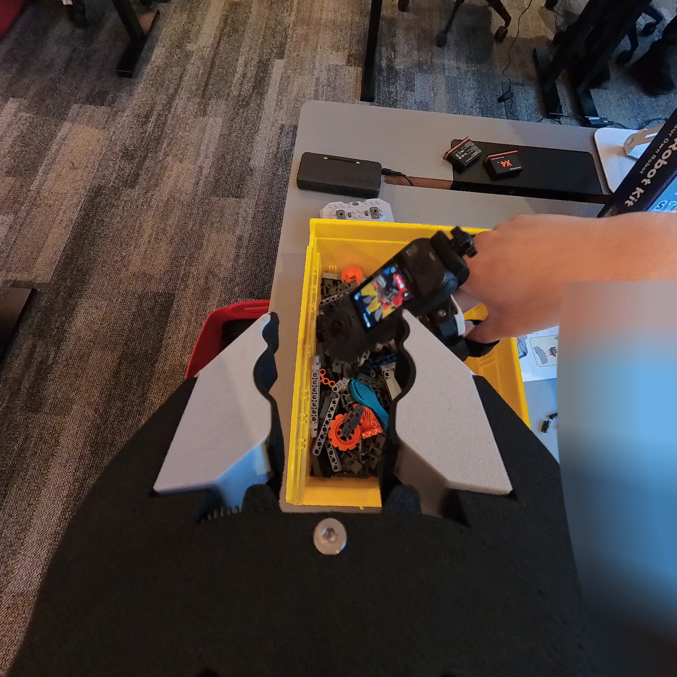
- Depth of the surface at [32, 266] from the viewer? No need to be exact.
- About 116 centimeters
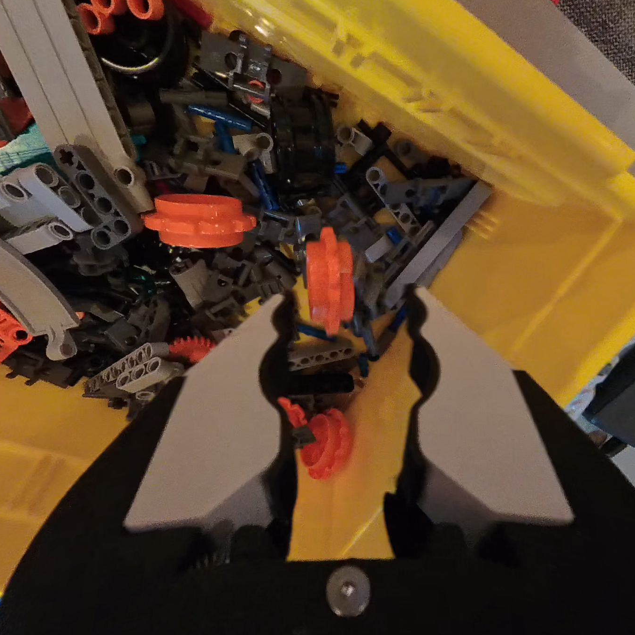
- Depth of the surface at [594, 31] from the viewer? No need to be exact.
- About 72 centimeters
